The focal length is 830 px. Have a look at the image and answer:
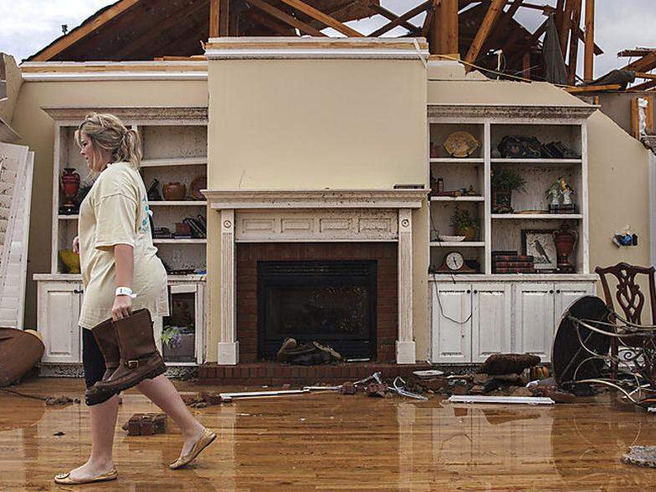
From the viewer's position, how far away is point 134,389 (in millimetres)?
5898

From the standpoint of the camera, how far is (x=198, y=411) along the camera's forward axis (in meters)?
5.15

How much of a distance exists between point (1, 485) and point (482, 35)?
21.1 ft

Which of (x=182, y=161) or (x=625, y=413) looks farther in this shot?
(x=182, y=161)

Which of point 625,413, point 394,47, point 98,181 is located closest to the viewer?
point 98,181

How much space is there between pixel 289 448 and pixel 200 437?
623 millimetres

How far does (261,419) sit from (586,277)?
127 inches

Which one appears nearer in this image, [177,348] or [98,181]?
[98,181]

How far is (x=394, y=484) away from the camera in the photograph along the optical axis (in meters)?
3.31

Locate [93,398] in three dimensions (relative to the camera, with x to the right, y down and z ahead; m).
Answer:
(-0.89, 0.58, 3.19)

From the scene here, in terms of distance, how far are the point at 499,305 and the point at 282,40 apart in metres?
2.77

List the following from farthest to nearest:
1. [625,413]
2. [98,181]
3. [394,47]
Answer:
[394,47], [625,413], [98,181]

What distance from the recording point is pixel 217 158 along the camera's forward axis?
6651 mm

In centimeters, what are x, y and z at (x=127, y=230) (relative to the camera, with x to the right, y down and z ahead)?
(-77, -6, 322)

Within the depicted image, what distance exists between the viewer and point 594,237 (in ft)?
24.2

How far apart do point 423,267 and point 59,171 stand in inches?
125

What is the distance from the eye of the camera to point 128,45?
934cm

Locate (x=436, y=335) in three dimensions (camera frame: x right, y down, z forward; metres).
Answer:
(0.88, 0.73, 6.69)

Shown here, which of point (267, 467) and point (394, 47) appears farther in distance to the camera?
point (394, 47)

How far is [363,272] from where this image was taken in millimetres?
6698

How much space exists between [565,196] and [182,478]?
485 cm

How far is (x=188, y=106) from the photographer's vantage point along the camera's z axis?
706 cm

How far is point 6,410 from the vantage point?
524 centimetres
